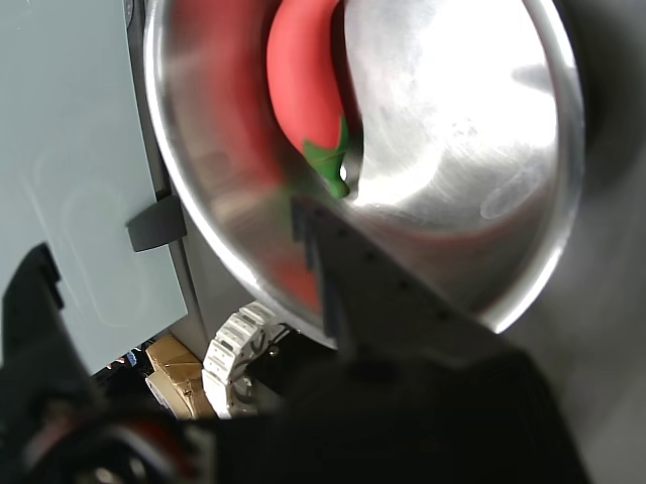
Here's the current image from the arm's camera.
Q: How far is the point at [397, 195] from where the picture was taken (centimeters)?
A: 25.8 cm
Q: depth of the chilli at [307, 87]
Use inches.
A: 9.7 in
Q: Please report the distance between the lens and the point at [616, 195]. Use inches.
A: 6.6 in
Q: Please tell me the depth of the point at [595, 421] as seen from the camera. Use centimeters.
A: 22.4 cm
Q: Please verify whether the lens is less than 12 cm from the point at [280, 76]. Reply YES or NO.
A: NO
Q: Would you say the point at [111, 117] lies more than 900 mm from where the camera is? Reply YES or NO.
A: NO
